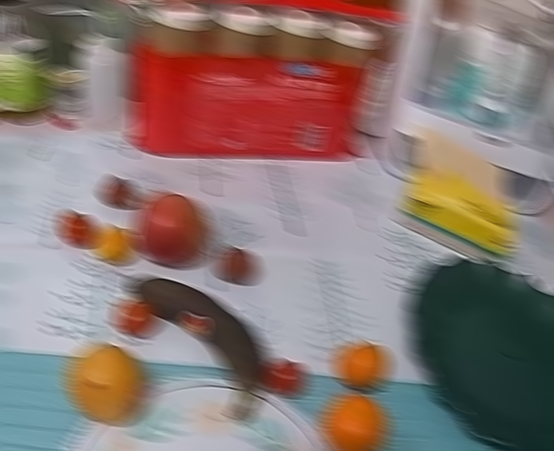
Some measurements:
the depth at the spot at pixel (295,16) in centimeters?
58.0 centimeters or so.
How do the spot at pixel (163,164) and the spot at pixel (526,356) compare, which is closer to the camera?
That's the spot at pixel (526,356).
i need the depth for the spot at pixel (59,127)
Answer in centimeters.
Close to 68.5 centimeters.
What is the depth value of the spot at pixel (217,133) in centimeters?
I'd say 63.8 centimeters.
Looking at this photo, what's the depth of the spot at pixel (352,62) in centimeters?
Depth: 61.7 centimeters.
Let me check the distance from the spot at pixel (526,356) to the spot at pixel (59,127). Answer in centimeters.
Just about 65.0 centimeters.
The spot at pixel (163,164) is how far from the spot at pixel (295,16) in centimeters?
24.6 centimeters
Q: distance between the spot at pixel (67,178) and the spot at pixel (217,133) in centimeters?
The distance is about 19.0 centimeters.
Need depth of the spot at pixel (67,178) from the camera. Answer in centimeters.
It's 57.9 centimeters away.
